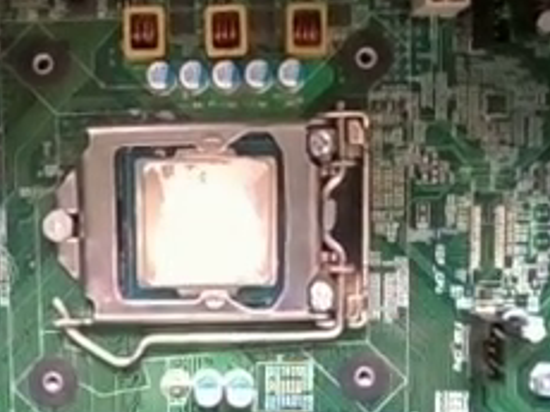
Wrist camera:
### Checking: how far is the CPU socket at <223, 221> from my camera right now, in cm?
21.8

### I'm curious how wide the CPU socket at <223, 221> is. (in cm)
4.6

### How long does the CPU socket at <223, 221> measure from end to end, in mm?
75

